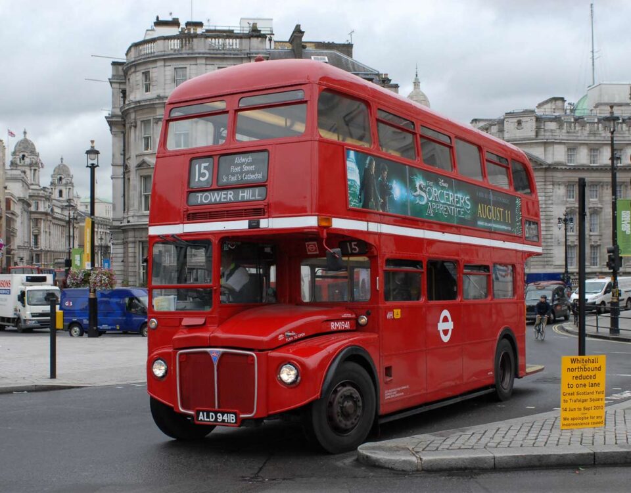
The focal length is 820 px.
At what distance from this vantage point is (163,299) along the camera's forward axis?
9453 millimetres

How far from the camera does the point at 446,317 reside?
11625mm

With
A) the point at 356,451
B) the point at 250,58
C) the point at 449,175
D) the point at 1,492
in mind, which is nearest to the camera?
the point at 1,492

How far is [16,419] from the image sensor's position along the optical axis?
1153 centimetres

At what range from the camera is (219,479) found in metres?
7.81

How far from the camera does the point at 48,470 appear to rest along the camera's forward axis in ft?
27.0

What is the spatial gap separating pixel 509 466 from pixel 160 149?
213 inches

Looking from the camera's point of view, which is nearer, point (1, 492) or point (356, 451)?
point (1, 492)

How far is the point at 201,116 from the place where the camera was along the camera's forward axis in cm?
974

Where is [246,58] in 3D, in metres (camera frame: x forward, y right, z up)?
(50.47, -4.24, 11.62)

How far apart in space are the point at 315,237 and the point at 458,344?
11.3ft

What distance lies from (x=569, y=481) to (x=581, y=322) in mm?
3300

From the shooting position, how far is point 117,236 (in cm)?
5403

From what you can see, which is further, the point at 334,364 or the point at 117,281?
the point at 117,281

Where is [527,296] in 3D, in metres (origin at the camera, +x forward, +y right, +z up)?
(43.44, 11.26, -2.67)

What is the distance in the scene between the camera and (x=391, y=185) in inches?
400

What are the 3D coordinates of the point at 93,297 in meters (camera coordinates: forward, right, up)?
(31.44, -8.55, -1.96)

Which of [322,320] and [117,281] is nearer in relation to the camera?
[322,320]

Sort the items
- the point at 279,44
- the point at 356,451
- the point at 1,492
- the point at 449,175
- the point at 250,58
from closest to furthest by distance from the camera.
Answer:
the point at 1,492 < the point at 356,451 < the point at 449,175 < the point at 250,58 < the point at 279,44

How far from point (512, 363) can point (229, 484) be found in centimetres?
747

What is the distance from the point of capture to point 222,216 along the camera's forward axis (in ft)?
30.1

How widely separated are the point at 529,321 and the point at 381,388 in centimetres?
3397

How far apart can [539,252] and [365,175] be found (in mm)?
6752
